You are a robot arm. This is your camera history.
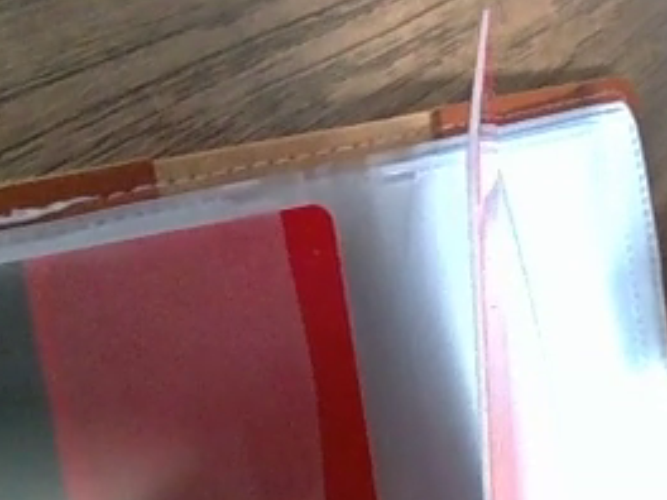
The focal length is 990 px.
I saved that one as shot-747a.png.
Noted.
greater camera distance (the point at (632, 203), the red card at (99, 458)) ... The point at (632, 203).
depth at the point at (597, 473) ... 0.16 m.
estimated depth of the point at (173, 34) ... 0.12 m.
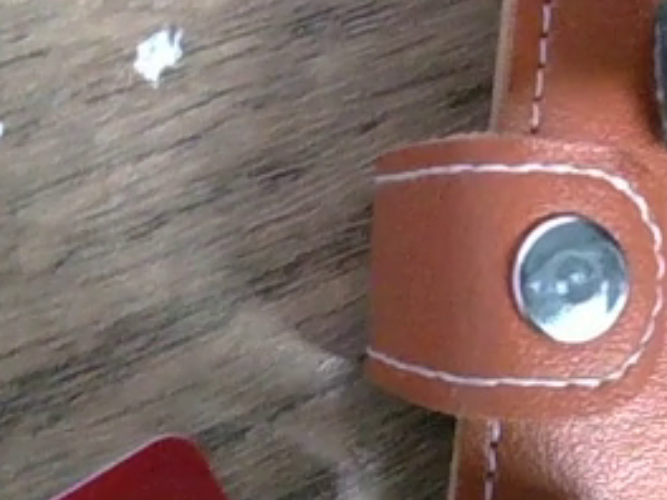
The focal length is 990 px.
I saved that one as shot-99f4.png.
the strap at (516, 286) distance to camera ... 0.07 m.
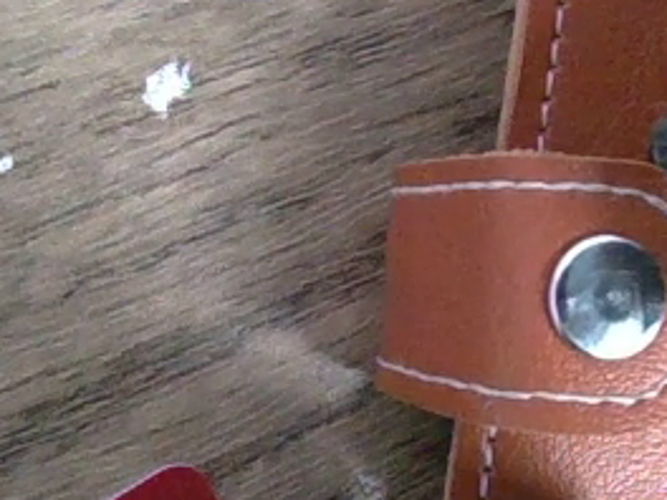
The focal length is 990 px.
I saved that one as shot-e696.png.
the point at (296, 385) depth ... 0.10 m.
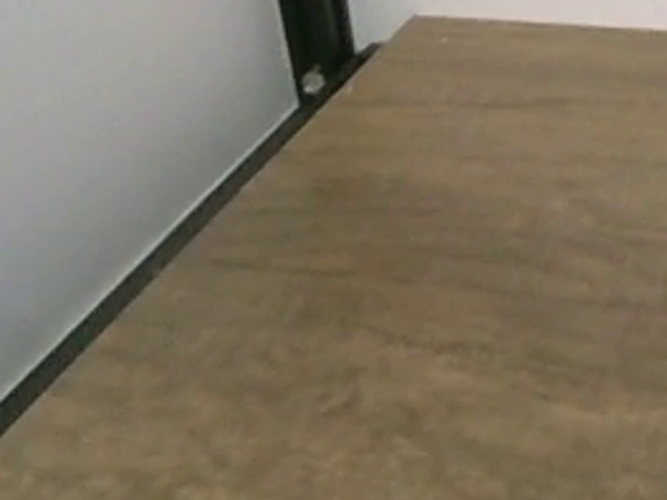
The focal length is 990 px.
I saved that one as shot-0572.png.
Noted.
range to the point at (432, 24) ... 0.55 m.
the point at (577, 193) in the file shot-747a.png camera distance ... 0.16 m.
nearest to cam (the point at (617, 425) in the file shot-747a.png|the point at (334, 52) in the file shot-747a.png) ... The point at (334, 52) in the file shot-747a.png.
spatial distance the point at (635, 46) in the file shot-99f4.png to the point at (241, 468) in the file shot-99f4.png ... 0.05 m.
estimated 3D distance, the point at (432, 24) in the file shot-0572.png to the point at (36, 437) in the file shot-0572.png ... 0.33 m.
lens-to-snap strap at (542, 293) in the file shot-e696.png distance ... 0.08 m.
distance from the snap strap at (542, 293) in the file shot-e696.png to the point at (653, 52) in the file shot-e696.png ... 0.03 m.
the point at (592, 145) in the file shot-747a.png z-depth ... 0.16 m.
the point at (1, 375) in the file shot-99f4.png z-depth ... 0.09 m.
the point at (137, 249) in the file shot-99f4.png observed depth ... 0.09 m.
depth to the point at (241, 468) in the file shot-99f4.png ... 0.10 m.
